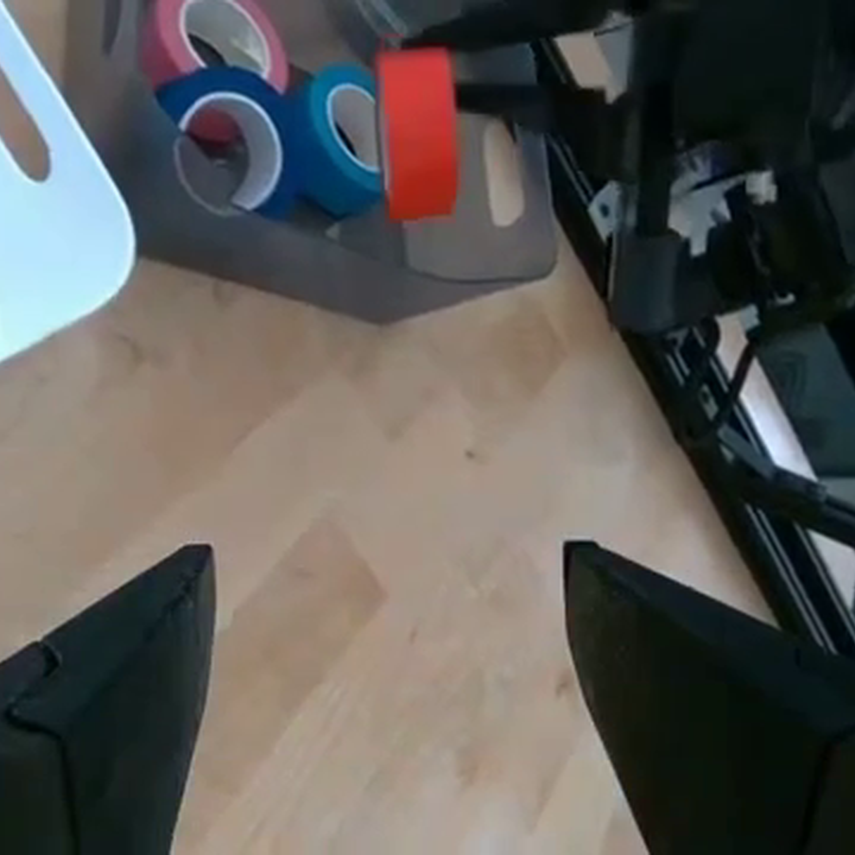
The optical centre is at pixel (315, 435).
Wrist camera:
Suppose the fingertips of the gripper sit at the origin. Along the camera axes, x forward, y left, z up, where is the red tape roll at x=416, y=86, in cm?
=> (15.1, -2.4, 13.7)
